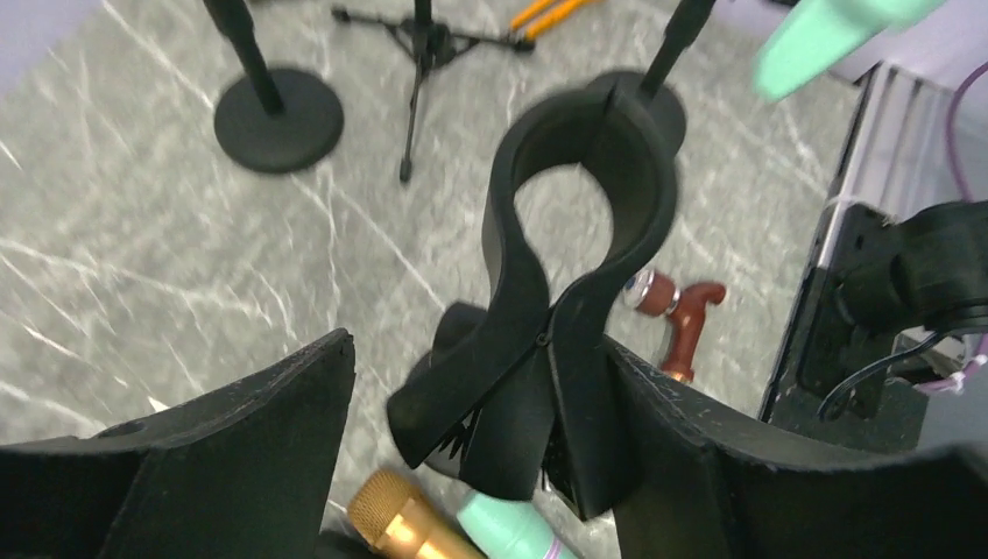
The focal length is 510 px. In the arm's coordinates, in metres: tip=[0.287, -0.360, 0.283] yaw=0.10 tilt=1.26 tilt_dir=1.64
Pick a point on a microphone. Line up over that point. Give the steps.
Microphone: pixel (396, 518)
Going straight down, the gripper lands at: (472, 341)
Offset right in the picture ≈ -0.035 m
Offset up in the picture ≈ -0.063 m
Picture right, in the arm's axes = (cos(yaw), sin(yaw)) = (cos(0.10), sin(0.10)) = (0.995, 0.100)
Picture up, in the arm's axes = (-sin(yaw), cos(yaw)) = (-0.100, 0.995)
Move = offset right × picture right + offset up × picture up = -0.035 × (0.995, 0.100) + (-0.063) × (-0.100, 0.995) = (-0.029, -0.066) m
Goal = tip + move = (0.287, -0.360) + (-0.029, -0.066) = (0.258, -0.426) m
Length of the move = √((-0.029)² + (-0.066)²) = 0.072 m
Lined up to begin with (within 0.02 m)? 0.072 ≥ 0.02, so no
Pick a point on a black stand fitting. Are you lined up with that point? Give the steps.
Black stand fitting: pixel (279, 110)
Going straight down, the gripper lands at: (472, 341)
Offset right in the picture ≈ -0.160 m
Offset up in the picture ≈ 0.255 m
Picture right, in the arm's axes = (cos(yaw), sin(yaw)) = (cos(0.10), sin(0.10)) = (0.995, 0.100)
Picture up, in the arm's axes = (-sin(yaw), cos(yaw)) = (-0.100, 0.995)
Move = offset right × picture right + offset up × picture up = -0.160 × (0.995, 0.100) + 0.255 × (-0.100, 0.995) = (-0.185, 0.238) m
Goal = tip + move = (0.287, -0.360) + (-0.185, 0.238) = (0.102, -0.122) m
Length of the move = √((-0.185)² + 0.238²) = 0.301 m
Lined up (within 0.02 m)? 0.301 ≥ 0.02, so no
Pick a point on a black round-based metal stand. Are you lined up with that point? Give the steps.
Black round-based metal stand: pixel (663, 105)
Going straight down, the gripper lands at: (472, 341)
Offset right in the picture ≈ 0.191 m
Offset up in the picture ≈ 0.300 m
Picture right, in the arm's axes = (cos(yaw), sin(yaw)) = (cos(0.10), sin(0.10)) = (0.995, 0.100)
Picture up, in the arm's axes = (-sin(yaw), cos(yaw)) = (-0.100, 0.995)
Move = offset right × picture right + offset up × picture up = 0.191 × (0.995, 0.100) + 0.300 × (-0.100, 0.995) = (0.160, 0.318) m
Goal = tip + move = (0.287, -0.360) + (0.160, 0.318) = (0.447, -0.042) m
Length of the move = √(0.160² + 0.318²) = 0.356 m
Lined up (within 0.02 m)? 0.356 ≥ 0.02, so no
